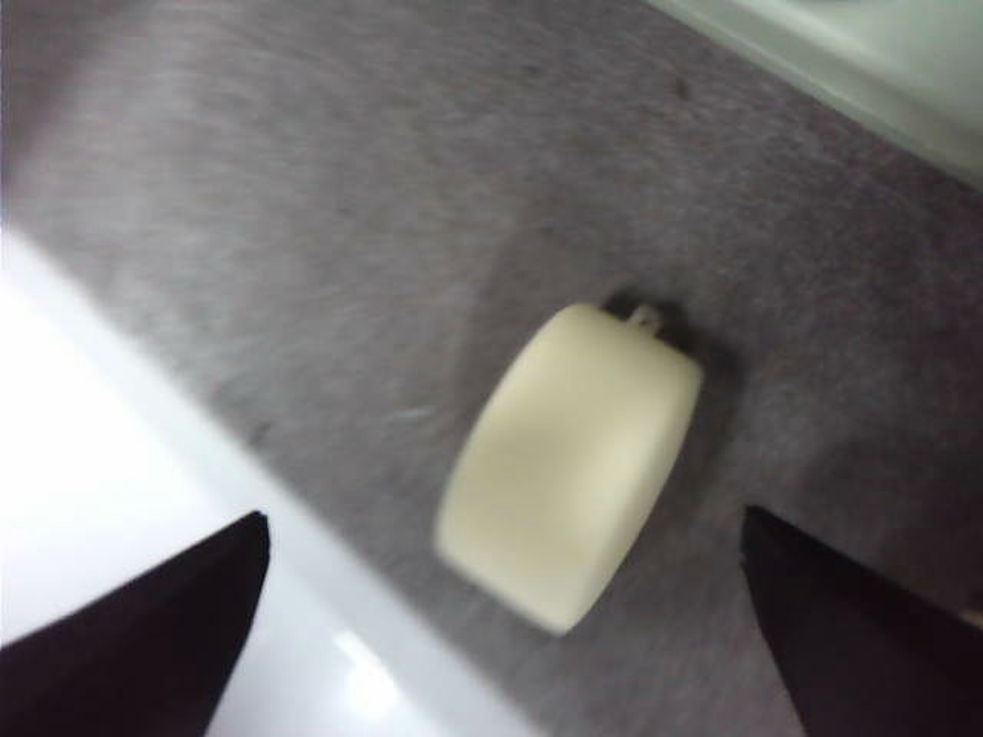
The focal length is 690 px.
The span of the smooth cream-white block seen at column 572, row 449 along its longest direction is 61mm.
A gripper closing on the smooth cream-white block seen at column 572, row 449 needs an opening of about 36mm.
